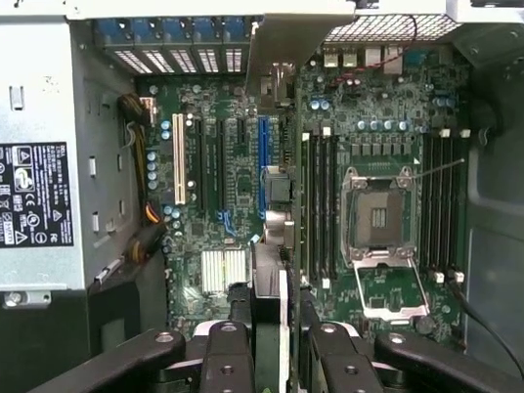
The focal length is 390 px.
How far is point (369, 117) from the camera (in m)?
0.380
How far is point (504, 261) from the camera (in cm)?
33.6
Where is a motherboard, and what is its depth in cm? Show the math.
Pixel: (376, 171)
Edge pixels: (147, 191), (465, 196)
Span in pixels = √((465 - 147)² + (196 - 191)²) = 318 px
Physical span ≈ 32.0 cm
Distance from the camera = focal length × physical span / span in pixels = 390 × 32.0 / 318 = 39.2 cm
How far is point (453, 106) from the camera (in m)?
0.381
